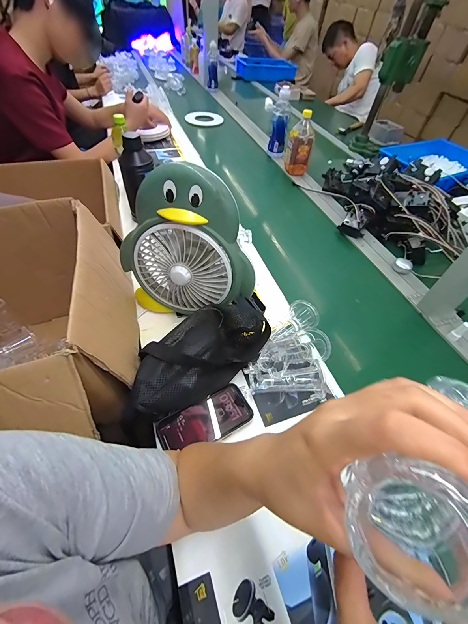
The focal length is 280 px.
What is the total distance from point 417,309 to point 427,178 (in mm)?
518

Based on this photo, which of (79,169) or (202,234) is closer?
(202,234)

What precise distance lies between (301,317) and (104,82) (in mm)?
1819

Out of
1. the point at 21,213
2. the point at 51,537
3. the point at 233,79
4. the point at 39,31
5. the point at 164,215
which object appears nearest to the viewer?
the point at 51,537

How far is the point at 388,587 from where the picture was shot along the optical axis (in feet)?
0.352

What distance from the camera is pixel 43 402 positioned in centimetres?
31.2

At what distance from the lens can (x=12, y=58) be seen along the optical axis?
869 mm

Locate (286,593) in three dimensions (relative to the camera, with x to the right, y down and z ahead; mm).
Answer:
(65, 346, 339)

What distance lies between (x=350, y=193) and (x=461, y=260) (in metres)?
0.450

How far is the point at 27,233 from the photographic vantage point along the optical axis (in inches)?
22.75

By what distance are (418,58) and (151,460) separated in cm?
157.5

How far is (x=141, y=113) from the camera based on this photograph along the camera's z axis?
1.044 m

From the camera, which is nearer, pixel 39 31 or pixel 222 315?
pixel 222 315

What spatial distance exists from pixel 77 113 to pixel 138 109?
1.329 feet

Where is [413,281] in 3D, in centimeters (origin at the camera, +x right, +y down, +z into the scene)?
(48.2, -8.2, 74.1)

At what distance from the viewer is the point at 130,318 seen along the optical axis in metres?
0.536

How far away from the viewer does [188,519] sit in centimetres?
30.8

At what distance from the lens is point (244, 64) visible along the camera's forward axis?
6.346 ft

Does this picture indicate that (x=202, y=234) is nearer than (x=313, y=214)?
Yes

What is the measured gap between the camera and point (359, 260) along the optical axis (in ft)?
2.799

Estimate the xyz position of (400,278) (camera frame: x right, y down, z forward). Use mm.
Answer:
(444, -90, 736)

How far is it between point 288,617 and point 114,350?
39.9 cm

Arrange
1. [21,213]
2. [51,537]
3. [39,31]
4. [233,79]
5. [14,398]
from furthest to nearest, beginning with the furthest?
[233,79] → [39,31] → [21,213] → [14,398] → [51,537]
